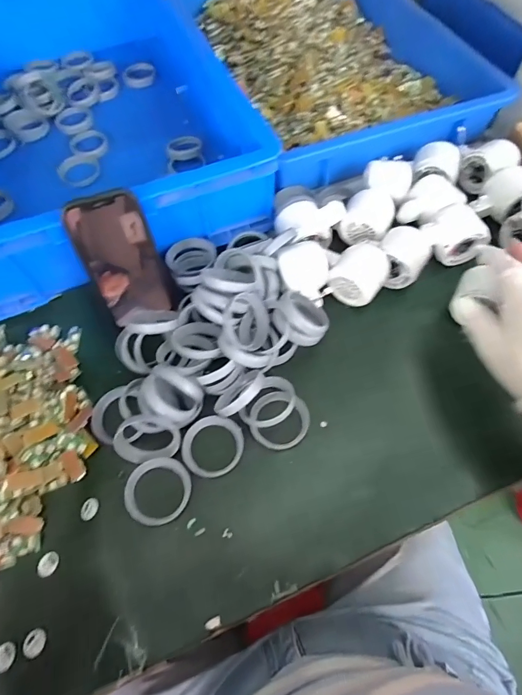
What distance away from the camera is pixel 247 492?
1.286 ft

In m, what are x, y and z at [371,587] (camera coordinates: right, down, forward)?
(0.129, 0.280, 0.467)

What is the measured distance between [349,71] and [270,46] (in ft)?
0.473

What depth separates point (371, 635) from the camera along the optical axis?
40.8cm

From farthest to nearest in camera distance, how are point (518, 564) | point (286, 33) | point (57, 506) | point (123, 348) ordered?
1. point (518, 564)
2. point (286, 33)
3. point (123, 348)
4. point (57, 506)

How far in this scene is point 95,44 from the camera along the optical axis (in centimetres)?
79.7

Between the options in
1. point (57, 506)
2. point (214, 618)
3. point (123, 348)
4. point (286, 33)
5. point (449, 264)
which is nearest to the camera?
point (214, 618)

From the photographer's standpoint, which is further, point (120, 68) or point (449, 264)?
point (120, 68)

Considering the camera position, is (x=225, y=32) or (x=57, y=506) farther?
(x=225, y=32)

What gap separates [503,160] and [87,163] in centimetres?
61.0

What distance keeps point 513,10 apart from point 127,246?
0.715m

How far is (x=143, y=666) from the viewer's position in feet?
1.036

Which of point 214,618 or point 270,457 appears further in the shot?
point 270,457

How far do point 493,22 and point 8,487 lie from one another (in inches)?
38.88

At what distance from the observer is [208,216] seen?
51.8cm

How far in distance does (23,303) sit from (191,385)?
0.266 metres

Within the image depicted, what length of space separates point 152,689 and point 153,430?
0.976ft

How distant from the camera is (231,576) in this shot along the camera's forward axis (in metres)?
0.360

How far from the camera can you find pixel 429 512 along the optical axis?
401 millimetres

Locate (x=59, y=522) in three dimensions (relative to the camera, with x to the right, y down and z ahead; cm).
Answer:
(-19.1, 16.6, 37.9)

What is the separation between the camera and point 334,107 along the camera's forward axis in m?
0.590

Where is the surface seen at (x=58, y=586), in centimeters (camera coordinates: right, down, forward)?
(-18.0, 21.3, 35.7)

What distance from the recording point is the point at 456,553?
507 millimetres
